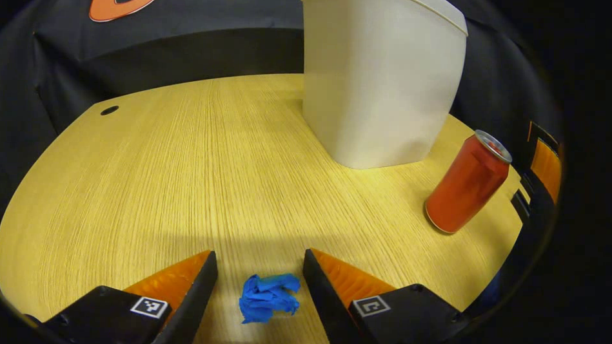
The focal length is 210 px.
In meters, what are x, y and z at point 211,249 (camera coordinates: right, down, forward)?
(-0.071, 0.070, 0.138)

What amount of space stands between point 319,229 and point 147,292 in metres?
0.14

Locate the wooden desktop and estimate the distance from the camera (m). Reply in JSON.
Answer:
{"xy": [213, 155], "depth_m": 0.228}

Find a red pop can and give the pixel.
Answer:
(465, 183)

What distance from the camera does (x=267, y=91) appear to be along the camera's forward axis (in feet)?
1.39

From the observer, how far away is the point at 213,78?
497 mm

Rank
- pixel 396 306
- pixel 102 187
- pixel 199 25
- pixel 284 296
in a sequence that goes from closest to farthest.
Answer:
pixel 396 306
pixel 284 296
pixel 102 187
pixel 199 25

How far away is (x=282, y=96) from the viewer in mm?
404

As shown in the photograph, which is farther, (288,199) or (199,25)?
(199,25)

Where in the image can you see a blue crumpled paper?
(267,298)

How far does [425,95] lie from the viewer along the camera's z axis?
190 millimetres

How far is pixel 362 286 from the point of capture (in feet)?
0.31

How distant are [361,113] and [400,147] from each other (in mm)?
89

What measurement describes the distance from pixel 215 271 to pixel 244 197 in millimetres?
85

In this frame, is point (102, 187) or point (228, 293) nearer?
point (228, 293)

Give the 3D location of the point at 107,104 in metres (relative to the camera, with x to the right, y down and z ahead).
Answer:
(-0.550, -0.232, 0.349)

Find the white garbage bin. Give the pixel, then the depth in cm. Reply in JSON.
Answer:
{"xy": [378, 71], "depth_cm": 15.7}

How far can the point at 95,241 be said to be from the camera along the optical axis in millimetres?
104

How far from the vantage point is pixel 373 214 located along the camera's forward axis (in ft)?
0.64

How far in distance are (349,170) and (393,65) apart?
14.1 cm

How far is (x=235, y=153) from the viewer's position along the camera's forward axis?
237 mm
